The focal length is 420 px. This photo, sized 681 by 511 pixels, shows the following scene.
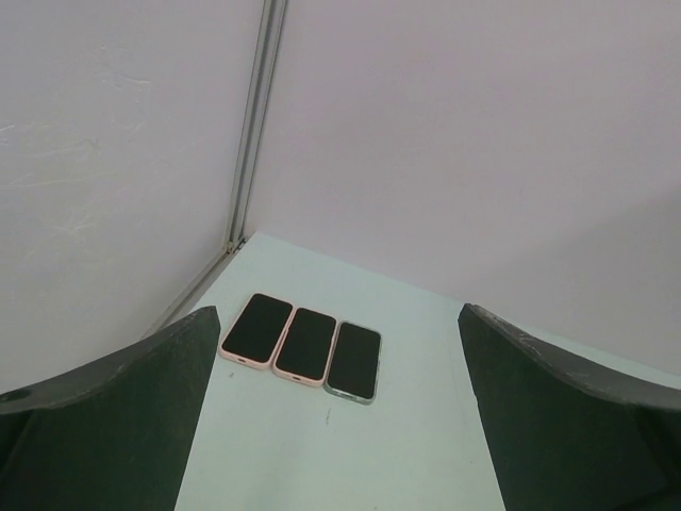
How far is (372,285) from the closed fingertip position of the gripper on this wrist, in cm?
68.7

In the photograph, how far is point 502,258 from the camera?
0.812m

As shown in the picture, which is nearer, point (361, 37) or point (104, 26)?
point (104, 26)

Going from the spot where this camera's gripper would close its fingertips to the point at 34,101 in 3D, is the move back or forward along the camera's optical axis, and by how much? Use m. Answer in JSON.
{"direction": "forward", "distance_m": 0.160}

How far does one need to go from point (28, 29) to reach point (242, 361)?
425mm

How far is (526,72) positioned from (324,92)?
332 mm

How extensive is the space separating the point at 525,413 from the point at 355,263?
0.780 metres

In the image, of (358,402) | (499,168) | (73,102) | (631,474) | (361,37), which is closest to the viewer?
(631,474)

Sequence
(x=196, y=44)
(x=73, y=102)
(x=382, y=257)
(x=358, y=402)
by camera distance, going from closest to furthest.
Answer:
(x=73, y=102) < (x=196, y=44) < (x=358, y=402) < (x=382, y=257)

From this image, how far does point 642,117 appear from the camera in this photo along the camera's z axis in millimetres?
656

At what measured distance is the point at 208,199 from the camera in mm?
702

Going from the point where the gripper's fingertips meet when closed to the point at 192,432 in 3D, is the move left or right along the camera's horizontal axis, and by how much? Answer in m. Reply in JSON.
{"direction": "left", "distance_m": 0.044}

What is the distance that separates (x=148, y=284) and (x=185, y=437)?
52.2 cm

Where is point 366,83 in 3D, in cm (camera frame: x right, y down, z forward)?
(3.8, -29.8, 70.4)

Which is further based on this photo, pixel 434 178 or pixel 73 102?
pixel 434 178

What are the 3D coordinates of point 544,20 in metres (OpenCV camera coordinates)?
(0.301, -0.358, 0.619)

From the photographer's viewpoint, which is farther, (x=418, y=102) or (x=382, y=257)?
(x=382, y=257)

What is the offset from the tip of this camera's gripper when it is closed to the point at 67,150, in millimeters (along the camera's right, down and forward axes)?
(-238, -112, 208)

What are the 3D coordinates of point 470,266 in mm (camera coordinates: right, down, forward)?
(254, 16, 833)

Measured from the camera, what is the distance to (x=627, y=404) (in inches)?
2.43

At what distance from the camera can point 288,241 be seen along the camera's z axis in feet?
2.882

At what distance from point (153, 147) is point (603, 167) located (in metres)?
0.701

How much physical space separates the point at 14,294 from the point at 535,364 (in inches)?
16.38

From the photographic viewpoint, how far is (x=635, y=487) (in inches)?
2.50

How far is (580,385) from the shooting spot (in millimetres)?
76

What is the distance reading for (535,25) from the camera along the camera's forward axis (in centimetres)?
62.3

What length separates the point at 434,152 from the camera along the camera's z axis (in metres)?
0.739
